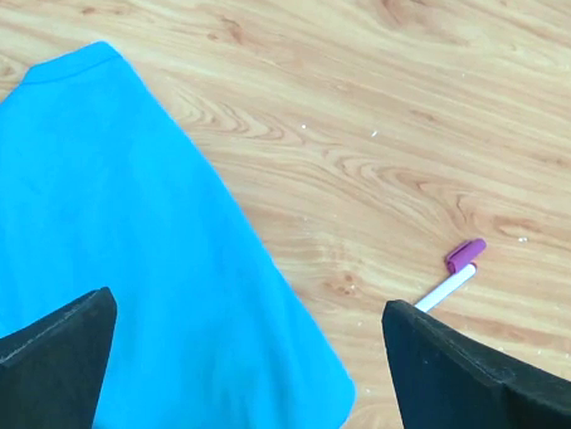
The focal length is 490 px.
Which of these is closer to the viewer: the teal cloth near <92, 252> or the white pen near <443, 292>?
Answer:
the teal cloth
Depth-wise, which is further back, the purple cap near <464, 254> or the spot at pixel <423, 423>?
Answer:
the purple cap near <464, 254>
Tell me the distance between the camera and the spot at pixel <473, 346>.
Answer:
4 inches
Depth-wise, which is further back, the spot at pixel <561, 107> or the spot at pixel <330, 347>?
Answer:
the spot at pixel <561, 107>
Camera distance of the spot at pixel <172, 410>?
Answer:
11 inches
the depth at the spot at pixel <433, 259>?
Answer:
16 inches
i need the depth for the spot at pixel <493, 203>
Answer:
18 inches
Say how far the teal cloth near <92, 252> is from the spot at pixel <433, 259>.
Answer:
11 inches
